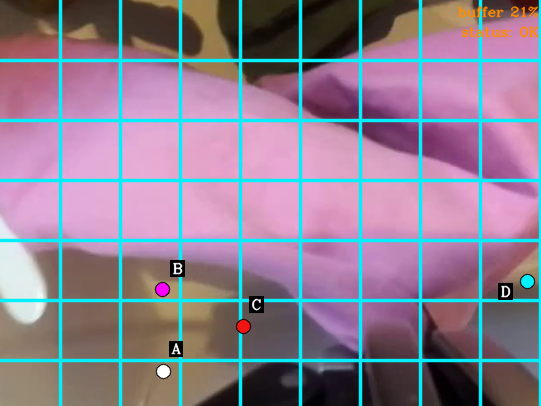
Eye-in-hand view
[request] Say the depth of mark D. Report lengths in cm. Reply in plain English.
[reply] The image puts mark D at a depth of 37.3 cm.
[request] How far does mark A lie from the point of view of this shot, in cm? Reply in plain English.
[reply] The image puts mark A at a depth of 40.6 cm.
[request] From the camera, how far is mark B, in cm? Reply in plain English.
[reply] The image puts mark B at a depth of 41.5 cm.
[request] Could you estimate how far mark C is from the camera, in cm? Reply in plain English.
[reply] Mark C has a depth from the camera of 41.7 cm.
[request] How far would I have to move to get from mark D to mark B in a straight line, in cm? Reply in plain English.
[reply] The 3D distance between mark D and mark B comes to 21.9 cm.
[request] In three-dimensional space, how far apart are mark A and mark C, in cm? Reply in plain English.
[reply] Between mark A and mark C, the distance is 5.7 cm.
